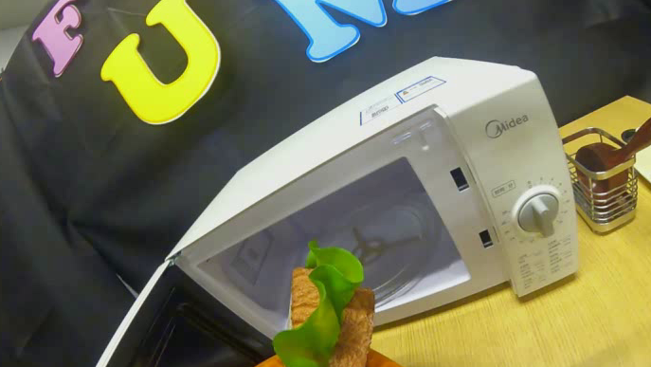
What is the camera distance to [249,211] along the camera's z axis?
26.2cm

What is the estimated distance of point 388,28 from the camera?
494mm

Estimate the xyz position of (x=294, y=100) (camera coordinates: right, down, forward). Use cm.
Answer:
(-6.0, -18.5, 56.9)

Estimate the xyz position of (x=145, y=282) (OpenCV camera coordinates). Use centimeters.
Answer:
(-53.3, 30.9, 73.4)

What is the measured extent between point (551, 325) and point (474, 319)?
8.8 cm

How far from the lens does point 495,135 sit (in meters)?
0.184

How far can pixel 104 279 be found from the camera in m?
0.714

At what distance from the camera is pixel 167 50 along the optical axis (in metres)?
0.543

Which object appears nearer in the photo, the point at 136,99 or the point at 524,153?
the point at 524,153

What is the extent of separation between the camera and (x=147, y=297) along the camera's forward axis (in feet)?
0.726

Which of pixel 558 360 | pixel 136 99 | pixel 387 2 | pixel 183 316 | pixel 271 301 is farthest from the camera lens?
pixel 136 99

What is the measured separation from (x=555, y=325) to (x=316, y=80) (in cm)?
56.3

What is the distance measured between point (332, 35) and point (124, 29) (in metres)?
0.503

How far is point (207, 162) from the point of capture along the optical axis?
0.639 m

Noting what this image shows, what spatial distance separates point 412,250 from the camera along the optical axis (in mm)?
368

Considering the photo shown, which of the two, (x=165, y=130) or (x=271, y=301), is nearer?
(x=271, y=301)

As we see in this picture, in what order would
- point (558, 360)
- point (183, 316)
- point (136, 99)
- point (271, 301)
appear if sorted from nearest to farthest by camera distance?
point (558, 360), point (183, 316), point (271, 301), point (136, 99)

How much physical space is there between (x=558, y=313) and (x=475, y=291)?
9.8 centimetres

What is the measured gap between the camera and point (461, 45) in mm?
482

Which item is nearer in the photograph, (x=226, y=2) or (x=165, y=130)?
(x=226, y=2)

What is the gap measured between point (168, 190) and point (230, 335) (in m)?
0.512

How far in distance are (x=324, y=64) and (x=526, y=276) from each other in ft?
1.651

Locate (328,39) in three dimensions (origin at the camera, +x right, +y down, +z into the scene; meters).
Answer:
(0.006, -0.311, 0.516)
